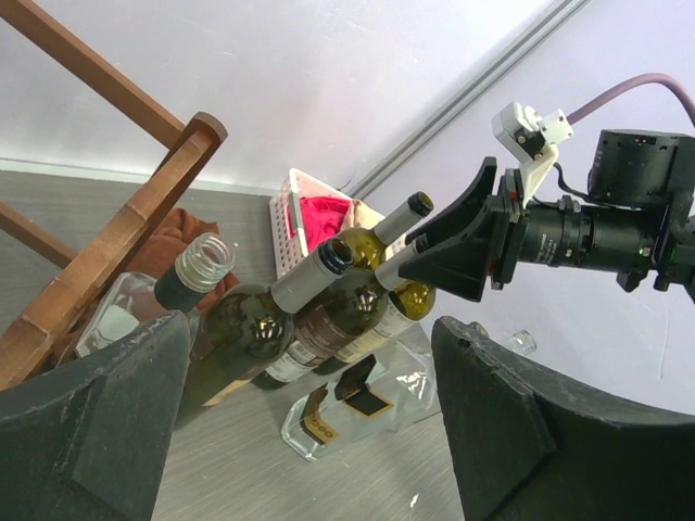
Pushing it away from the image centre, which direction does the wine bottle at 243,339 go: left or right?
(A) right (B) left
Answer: (B)
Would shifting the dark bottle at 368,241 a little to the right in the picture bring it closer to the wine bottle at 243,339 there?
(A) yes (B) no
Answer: (B)
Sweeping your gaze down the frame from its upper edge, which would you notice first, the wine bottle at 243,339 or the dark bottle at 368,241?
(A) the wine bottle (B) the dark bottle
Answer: (B)
